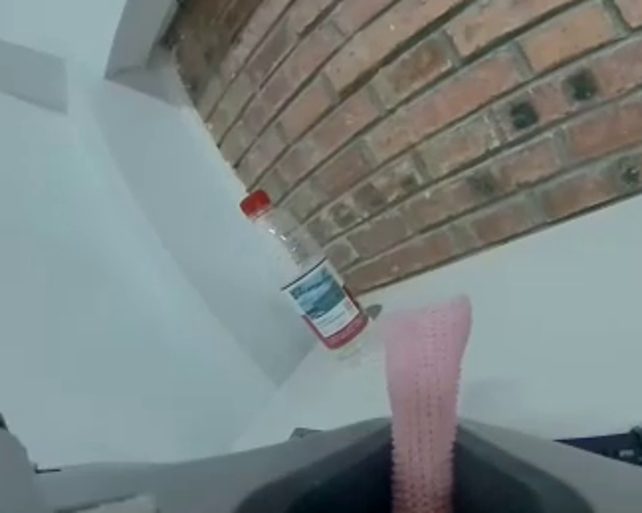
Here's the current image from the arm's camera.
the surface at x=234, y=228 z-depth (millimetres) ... 632
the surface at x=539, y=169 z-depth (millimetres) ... 295
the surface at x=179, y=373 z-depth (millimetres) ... 502
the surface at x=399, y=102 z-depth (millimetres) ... 376
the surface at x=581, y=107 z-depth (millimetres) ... 234
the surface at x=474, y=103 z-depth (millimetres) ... 315
